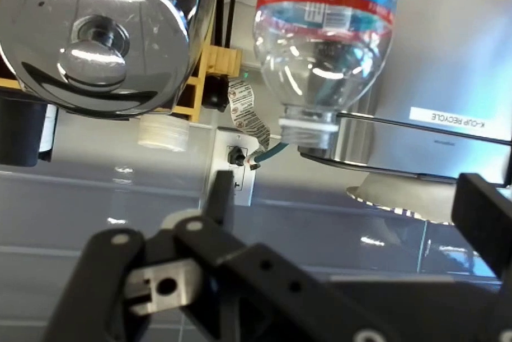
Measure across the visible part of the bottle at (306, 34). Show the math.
True size ≈ 6.1 cm
Edges: (254, 26), (388, 48)
Apparent size = sqrt((388 - 254)^2 + (48 - 26)^2) = 136 px
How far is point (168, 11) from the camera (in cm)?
28.1
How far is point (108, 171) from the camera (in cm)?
58.6
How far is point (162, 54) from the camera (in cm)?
30.3
